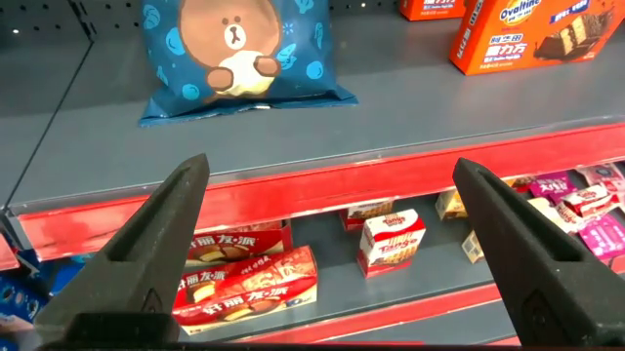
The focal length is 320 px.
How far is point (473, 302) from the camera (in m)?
0.680
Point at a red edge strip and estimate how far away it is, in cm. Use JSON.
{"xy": [68, 232], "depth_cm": 25.6}
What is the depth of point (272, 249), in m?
0.615
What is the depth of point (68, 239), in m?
0.258
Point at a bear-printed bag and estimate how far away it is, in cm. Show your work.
Position in the image: (239, 52)
Opposite edges: (151, 62), (331, 62)
Apparent size = 331 - 151 = 180 px
True size ~ 16.7 cm
Depth = focal length * true size / apparent size = 320 * 16.7 / 180 = 29.7 cm
